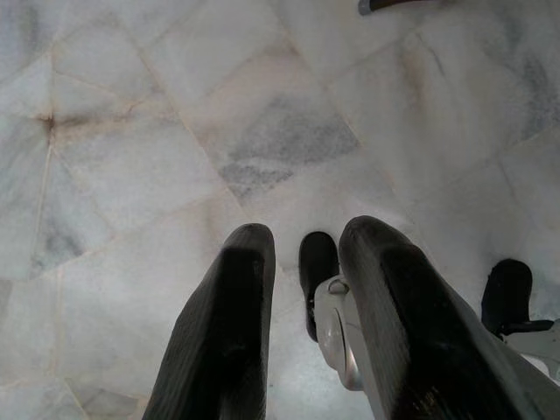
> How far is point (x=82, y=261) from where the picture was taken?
69.0 centimeters
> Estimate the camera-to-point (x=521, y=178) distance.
64.8 centimeters
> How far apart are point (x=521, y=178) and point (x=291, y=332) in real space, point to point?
50.9 centimeters
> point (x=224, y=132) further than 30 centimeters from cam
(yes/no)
Yes
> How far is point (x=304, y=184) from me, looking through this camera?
66.7 centimeters
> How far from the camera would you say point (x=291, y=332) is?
66.1 centimeters
